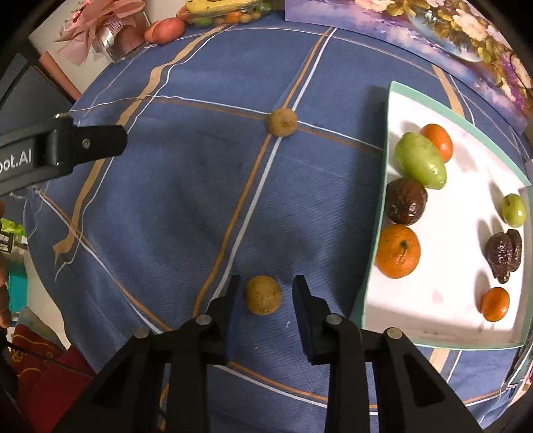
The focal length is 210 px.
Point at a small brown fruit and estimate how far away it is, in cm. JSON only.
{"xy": [263, 295], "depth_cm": 11.9}
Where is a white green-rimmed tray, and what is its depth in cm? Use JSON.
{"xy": [433, 304], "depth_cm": 11.5}
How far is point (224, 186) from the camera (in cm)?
16.0
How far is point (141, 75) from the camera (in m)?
0.24
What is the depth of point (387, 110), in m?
0.13
